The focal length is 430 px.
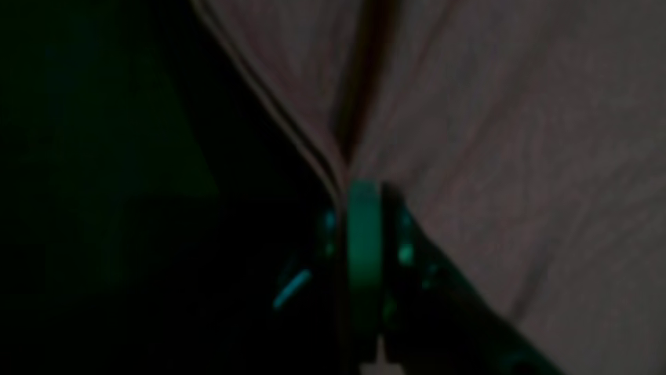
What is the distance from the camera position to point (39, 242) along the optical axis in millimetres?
84

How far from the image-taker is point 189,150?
0.093 m

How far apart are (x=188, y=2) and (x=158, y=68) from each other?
1.5 cm

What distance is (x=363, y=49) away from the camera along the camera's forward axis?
119mm

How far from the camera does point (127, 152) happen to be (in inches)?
3.44

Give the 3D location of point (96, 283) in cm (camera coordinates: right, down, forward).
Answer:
(-4.7, 1.9, 8.5)

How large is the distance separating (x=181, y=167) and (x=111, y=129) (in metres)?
0.015

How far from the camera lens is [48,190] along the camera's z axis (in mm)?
84

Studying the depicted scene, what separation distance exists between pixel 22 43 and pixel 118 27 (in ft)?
0.054

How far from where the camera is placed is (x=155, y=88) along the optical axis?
0.291 ft

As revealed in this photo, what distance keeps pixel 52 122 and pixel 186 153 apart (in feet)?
0.079

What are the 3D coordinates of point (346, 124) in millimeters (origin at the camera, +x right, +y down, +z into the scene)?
(4, -17, 119)

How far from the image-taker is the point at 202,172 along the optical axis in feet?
0.310

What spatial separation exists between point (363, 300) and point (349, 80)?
0.059 meters

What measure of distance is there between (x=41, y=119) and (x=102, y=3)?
0.025 m

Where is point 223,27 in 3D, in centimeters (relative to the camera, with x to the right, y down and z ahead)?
(-2.3, -3.3, 9.4)

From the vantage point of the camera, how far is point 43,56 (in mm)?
83

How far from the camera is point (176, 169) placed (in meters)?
0.092
